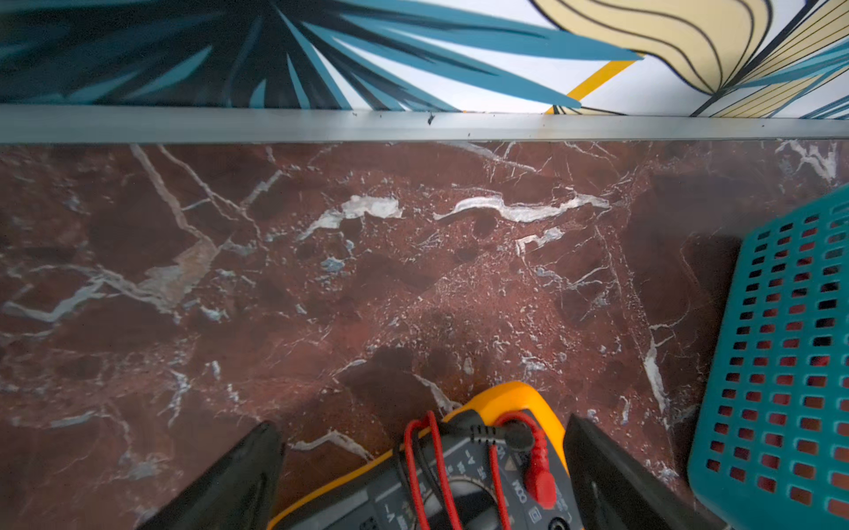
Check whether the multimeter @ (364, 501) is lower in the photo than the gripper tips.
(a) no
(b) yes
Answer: b
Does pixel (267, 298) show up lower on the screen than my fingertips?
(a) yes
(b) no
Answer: b
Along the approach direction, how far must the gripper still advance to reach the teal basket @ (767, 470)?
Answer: 1.1 inches
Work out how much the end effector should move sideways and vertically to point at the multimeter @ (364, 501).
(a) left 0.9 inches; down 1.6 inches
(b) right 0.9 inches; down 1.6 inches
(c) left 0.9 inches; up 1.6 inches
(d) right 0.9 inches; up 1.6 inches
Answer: a
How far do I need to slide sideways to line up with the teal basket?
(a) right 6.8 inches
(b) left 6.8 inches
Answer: a
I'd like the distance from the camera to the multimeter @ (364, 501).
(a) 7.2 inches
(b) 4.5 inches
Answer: b
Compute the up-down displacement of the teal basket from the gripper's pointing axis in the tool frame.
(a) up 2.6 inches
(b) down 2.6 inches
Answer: b
